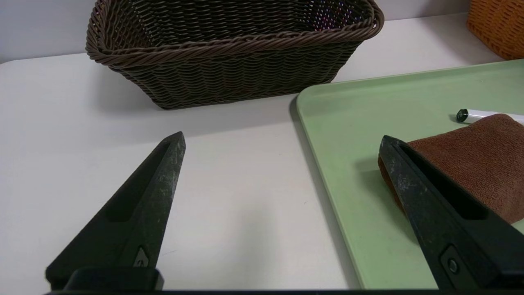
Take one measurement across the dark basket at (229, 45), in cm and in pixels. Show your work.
Actual span: about 26.4 cm
Edge pixels: (88, 54), (351, 54)
Span in the image = 351 - 88 = 263 px
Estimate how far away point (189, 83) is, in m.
0.291
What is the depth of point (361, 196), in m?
0.252
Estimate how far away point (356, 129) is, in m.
0.304
